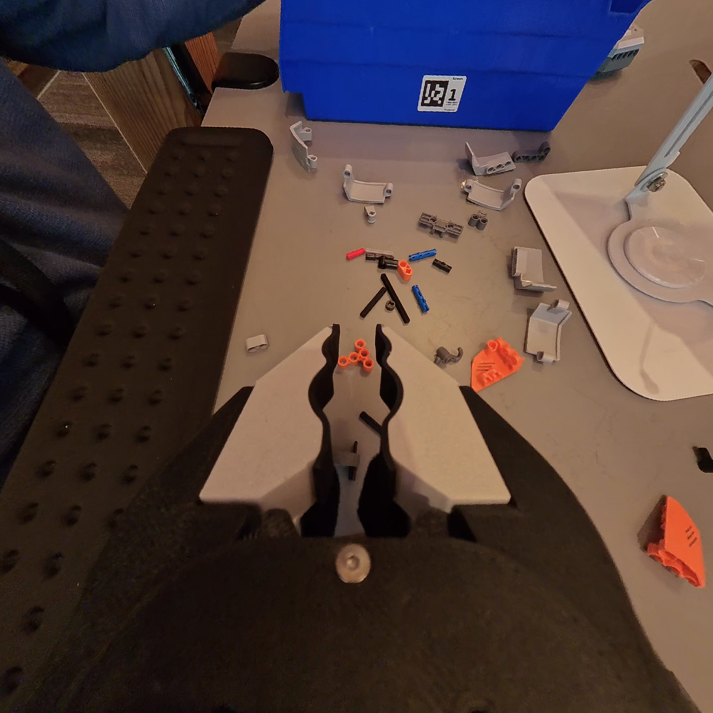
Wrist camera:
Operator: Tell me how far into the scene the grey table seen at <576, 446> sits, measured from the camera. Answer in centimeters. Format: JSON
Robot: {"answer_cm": 20}
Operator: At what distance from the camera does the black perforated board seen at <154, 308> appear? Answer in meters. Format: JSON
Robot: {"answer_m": 0.21}
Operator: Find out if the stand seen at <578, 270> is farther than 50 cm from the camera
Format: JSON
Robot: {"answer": false}
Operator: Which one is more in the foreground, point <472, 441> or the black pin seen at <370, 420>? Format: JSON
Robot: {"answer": "point <472, 441>"}
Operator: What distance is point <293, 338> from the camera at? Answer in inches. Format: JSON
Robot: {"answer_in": 9}
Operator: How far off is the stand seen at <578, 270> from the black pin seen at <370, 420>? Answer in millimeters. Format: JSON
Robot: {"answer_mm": 217}
